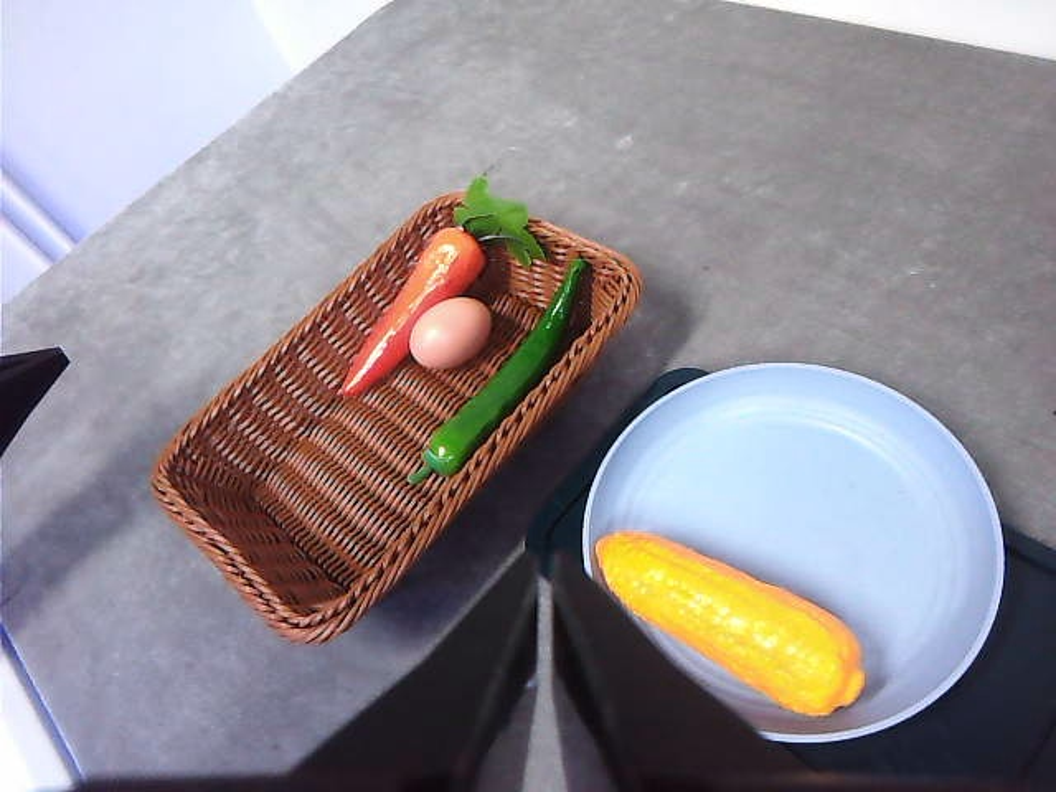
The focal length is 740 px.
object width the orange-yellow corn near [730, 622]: 4.3 cm
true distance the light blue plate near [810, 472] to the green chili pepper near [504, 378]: 18.8 cm
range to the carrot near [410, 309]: 50.7 cm
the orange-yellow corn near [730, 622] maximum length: 13.6 cm
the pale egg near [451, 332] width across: 5.3 cm
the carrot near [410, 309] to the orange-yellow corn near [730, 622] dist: 29.1 cm
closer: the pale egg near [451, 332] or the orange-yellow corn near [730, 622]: The orange-yellow corn
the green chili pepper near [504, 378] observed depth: 46.5 cm
